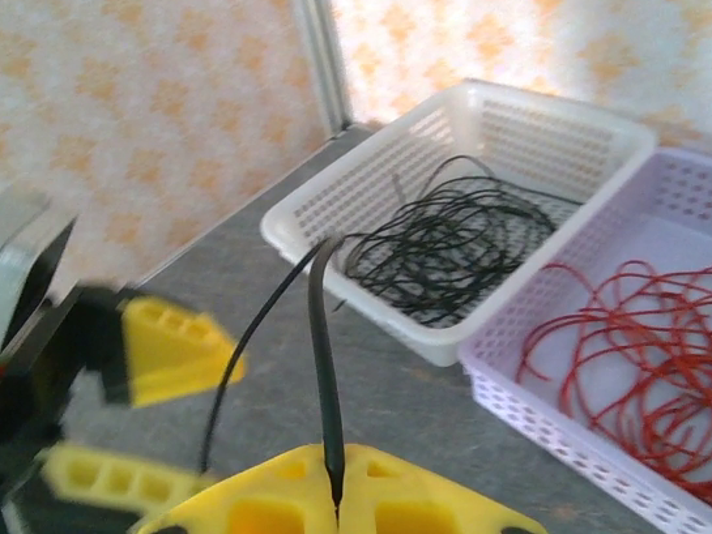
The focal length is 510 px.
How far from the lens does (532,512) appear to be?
1.275 ft

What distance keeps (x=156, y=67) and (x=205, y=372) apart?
21.23 inches

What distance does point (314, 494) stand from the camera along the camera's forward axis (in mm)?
71

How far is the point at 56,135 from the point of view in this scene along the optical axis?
1.965 feet

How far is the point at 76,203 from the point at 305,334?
1.163 ft

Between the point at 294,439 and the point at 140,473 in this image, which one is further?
the point at 294,439

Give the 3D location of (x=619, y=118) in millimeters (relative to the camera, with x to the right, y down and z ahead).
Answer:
(278, -157, 545)

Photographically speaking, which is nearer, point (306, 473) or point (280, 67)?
point (306, 473)

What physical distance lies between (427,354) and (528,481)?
0.134m

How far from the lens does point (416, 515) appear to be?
70 mm

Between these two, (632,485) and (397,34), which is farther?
(397,34)

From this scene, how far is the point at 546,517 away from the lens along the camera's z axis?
0.385 meters

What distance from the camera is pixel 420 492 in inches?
2.82

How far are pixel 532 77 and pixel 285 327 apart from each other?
1.334 ft

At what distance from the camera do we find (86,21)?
0.575 metres

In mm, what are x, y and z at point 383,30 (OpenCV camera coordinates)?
(38, -331, 721)

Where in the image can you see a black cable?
(327, 362)

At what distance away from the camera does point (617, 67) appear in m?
0.530
